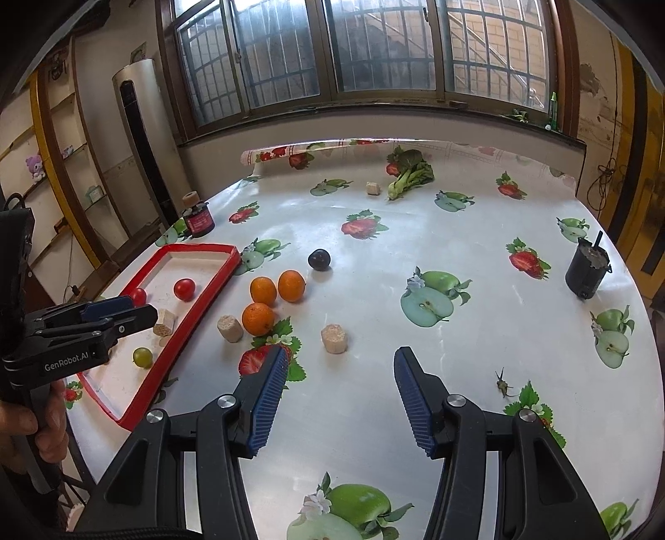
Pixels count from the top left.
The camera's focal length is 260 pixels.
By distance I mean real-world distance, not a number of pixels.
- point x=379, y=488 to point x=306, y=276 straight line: 259 mm.
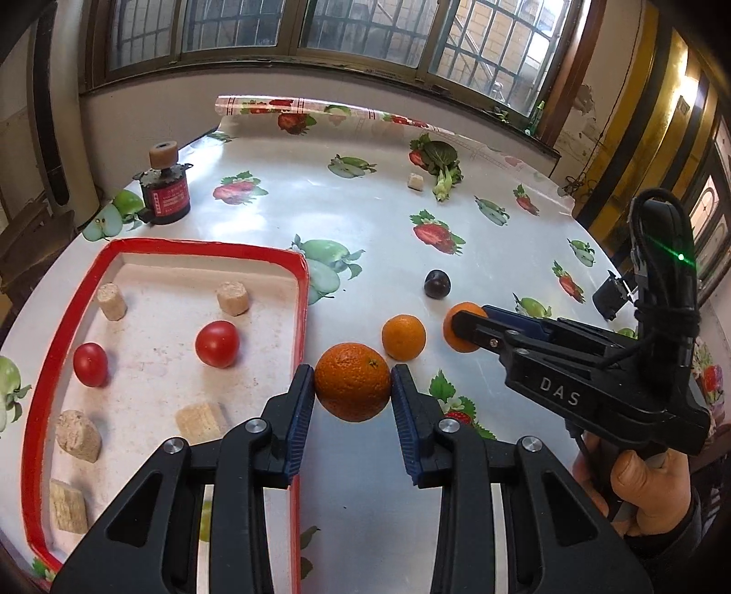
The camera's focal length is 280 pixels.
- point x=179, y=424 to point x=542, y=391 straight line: 191 mm.
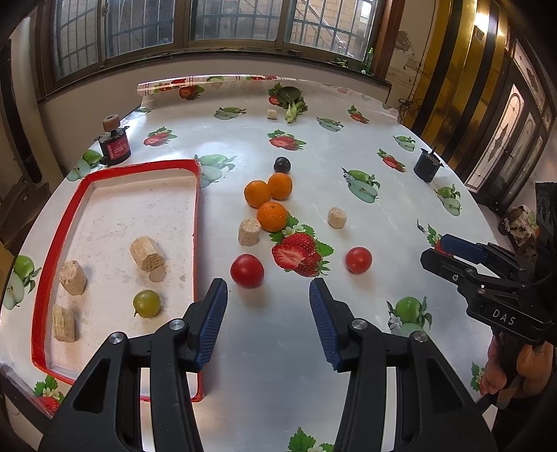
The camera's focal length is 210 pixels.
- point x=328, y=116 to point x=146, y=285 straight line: 609 mm.
